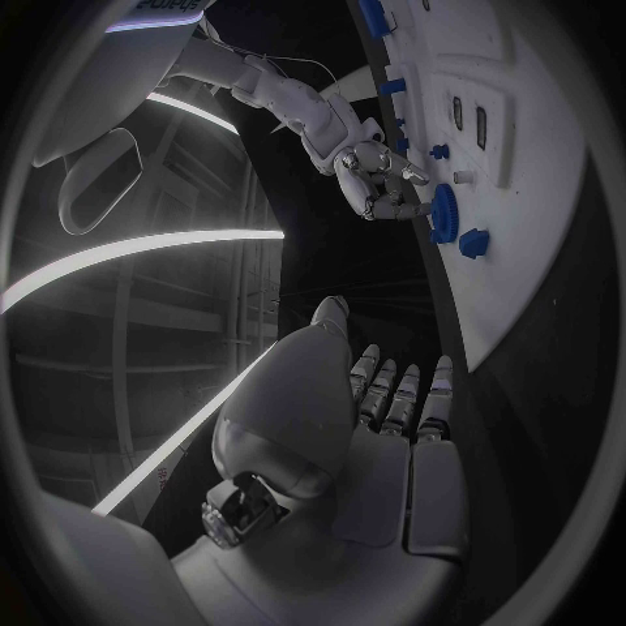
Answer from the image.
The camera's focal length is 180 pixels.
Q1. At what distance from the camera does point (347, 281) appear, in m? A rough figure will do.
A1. Around 1.24 meters.

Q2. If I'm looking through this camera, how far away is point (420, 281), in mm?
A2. Around 979 millimeters.

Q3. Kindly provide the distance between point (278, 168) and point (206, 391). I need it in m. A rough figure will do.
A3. Around 2.33 meters.

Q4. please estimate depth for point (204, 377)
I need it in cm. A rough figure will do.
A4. Around 216 centimeters.

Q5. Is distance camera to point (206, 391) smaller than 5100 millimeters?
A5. Yes.

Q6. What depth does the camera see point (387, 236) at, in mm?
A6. Around 1178 millimeters.

